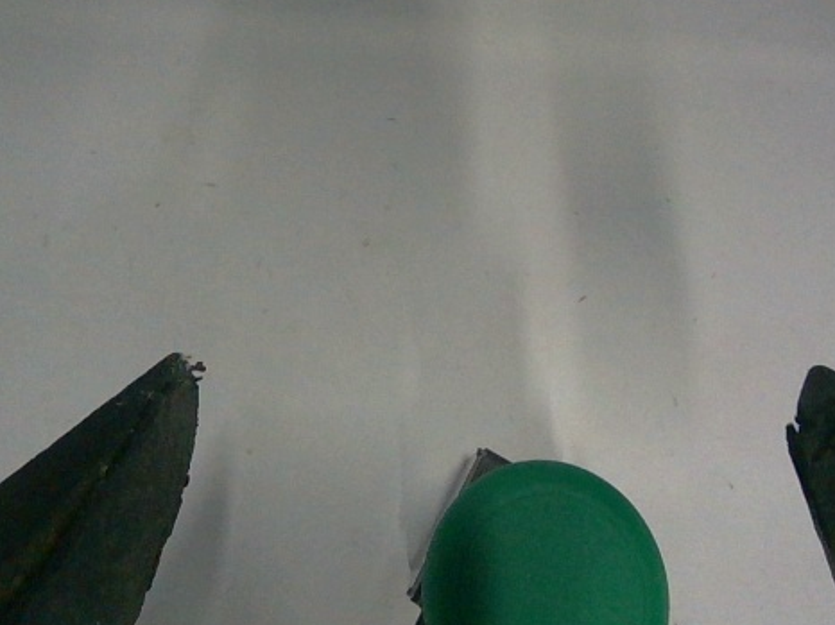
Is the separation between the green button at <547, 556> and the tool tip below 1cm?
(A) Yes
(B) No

B

